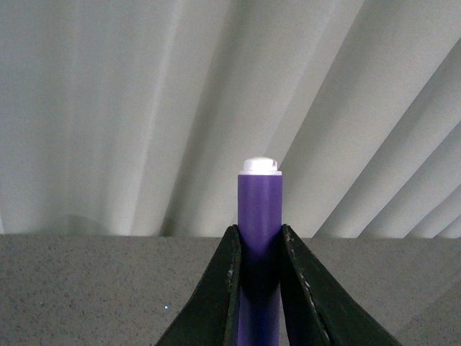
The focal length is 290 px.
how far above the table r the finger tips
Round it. Around 0.27 metres
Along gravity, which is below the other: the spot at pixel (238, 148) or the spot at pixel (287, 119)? The spot at pixel (238, 148)
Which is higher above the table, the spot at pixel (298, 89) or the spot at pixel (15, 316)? The spot at pixel (298, 89)
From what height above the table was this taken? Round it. Around 0.33 metres
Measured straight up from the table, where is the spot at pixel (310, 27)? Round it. Around 0.34 metres
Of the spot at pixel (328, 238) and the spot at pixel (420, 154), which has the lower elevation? The spot at pixel (328, 238)
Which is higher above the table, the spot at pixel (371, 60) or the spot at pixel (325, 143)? The spot at pixel (371, 60)
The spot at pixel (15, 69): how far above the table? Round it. Around 0.22 metres
